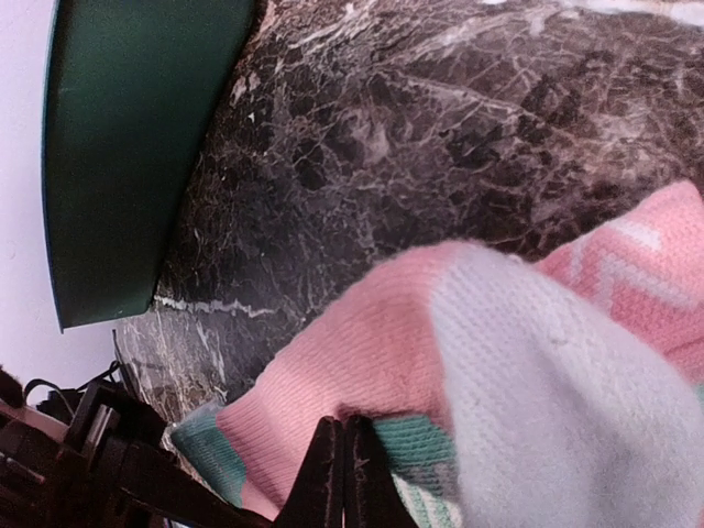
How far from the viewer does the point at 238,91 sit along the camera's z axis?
15.2 cm

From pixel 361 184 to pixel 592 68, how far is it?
63mm

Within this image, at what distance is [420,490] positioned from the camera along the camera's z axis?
0.245 ft

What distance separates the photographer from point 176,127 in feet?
0.53

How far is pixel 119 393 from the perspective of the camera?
12.8 centimetres

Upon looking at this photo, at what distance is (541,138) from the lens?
0.200 feet

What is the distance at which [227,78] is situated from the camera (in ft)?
0.51

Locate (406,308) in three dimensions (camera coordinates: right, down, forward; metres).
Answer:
(0.013, 0.009, 0.073)

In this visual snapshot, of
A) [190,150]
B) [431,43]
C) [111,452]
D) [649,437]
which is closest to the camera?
[649,437]

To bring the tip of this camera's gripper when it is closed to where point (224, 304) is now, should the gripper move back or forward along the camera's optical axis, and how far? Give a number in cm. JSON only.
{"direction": "forward", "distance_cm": 7.7}

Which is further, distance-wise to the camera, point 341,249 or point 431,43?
point 341,249

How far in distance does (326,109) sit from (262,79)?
0.155ft

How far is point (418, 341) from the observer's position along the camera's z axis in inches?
2.82

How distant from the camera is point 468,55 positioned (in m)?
0.07

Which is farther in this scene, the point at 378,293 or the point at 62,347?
the point at 62,347

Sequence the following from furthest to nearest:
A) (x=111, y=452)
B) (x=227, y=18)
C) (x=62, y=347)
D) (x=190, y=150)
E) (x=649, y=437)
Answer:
1. (x=62, y=347)
2. (x=190, y=150)
3. (x=227, y=18)
4. (x=111, y=452)
5. (x=649, y=437)

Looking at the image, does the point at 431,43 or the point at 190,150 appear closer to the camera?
the point at 431,43

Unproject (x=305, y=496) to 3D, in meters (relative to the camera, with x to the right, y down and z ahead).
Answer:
(-0.007, 0.043, 0.061)

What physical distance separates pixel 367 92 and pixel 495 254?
5.7cm

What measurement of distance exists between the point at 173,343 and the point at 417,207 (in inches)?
9.13

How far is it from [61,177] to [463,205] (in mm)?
175

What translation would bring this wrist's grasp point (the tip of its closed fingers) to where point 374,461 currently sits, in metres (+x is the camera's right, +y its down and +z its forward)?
(0.007, -0.009, -0.019)

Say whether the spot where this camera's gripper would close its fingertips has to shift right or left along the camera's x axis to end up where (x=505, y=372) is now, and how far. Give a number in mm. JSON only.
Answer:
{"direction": "right", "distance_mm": 28}

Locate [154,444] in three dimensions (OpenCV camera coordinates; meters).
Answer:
(-0.085, 0.083, 0.144)

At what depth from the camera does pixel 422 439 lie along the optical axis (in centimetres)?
7.4

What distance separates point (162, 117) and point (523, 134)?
0.15m

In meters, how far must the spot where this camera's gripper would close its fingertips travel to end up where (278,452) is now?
0.03
